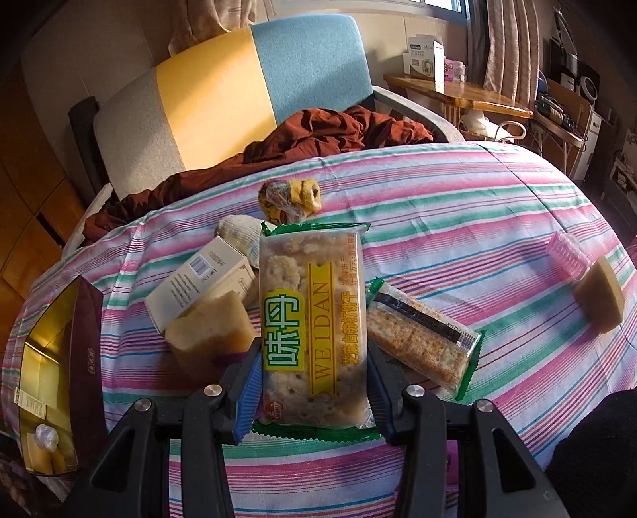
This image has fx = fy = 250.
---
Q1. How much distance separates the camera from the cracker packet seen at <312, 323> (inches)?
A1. around 4.0 inches

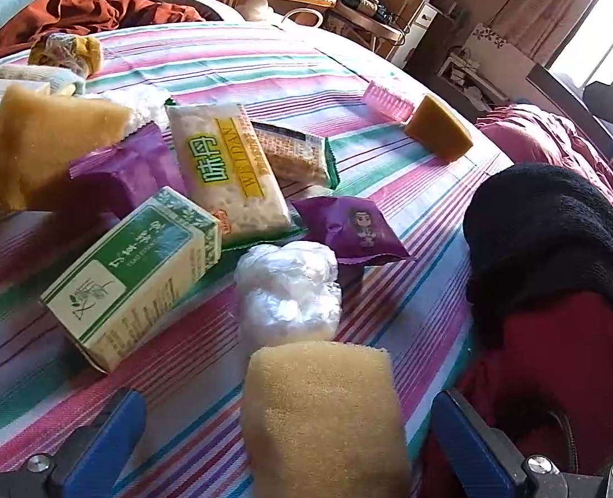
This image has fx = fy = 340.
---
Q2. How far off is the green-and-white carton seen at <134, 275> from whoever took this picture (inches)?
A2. around 4.3 inches

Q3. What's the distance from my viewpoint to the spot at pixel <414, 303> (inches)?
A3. around 8.0 inches

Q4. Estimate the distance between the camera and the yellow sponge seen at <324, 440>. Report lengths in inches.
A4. around 3.6 inches

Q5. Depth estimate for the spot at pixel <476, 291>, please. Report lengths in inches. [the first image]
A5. around 7.8 inches

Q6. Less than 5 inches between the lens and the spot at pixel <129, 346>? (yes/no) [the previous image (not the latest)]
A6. no

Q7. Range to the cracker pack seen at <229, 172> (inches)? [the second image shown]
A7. around 7.0 inches

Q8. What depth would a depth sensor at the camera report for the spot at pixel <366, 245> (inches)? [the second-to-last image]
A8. around 9.9 inches

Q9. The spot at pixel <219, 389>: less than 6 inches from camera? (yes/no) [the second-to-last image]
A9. yes

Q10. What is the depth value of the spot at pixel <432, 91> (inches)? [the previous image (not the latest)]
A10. around 23.3 inches

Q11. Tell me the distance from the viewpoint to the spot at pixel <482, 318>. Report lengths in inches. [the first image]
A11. around 7.1 inches

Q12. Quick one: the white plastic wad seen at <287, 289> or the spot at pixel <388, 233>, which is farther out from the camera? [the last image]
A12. the spot at pixel <388, 233>

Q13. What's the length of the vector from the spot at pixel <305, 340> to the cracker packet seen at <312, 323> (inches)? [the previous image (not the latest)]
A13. around 0.3 inches

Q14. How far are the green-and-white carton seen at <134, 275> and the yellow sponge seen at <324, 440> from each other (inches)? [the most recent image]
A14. around 3.3 inches

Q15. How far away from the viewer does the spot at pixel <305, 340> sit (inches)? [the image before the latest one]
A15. around 4.0 inches

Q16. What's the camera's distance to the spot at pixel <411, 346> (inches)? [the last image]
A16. around 7.2 inches

